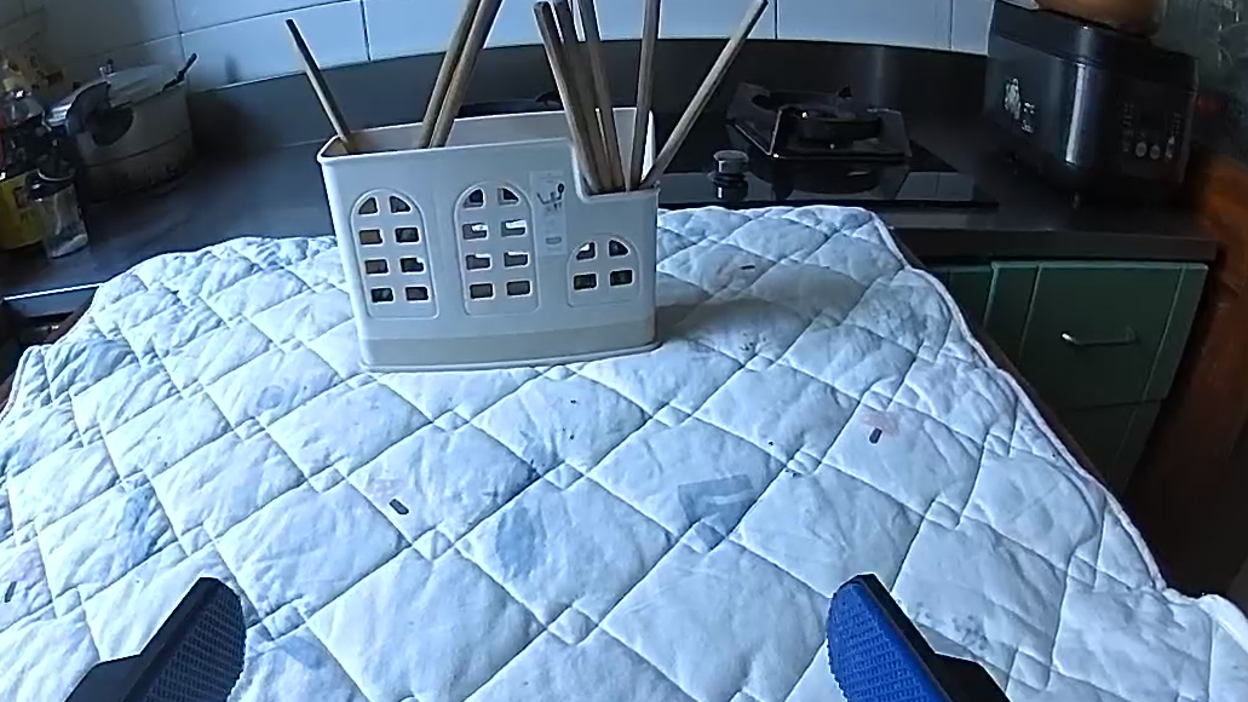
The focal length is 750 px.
object width the white utensil holder (centimetres): 18.7
